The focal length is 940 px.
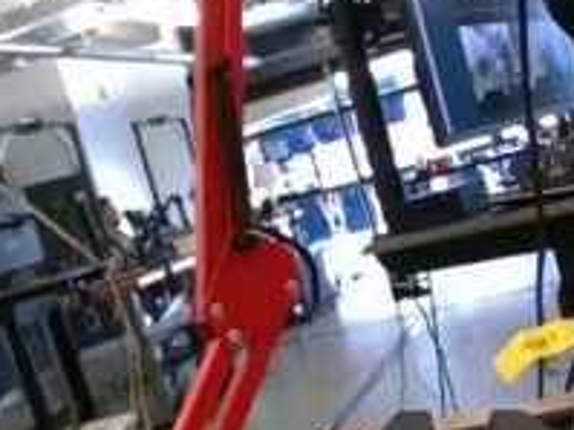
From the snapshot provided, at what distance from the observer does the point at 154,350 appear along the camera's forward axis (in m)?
4.86

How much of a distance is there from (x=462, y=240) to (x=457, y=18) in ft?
1.08

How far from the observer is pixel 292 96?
4.90 metres

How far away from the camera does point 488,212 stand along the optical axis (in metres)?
1.42

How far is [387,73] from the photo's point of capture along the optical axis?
1.57m

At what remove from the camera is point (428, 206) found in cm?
150.7

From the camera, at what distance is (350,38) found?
61.34 inches

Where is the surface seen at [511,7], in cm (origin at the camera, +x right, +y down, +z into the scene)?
(36.6, -33.4, 150.8)

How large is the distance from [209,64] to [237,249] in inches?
3.24

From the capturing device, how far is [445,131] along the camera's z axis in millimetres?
1310

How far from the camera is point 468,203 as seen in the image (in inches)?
58.12

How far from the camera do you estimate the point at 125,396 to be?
489.6cm

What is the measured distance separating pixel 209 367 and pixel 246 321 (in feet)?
0.08

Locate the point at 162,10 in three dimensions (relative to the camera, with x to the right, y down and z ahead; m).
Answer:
(-0.728, -1.218, 5.773)

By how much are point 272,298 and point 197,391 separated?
0.05m

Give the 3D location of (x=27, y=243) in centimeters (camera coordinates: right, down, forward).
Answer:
(-137.9, 16.3, 513.9)
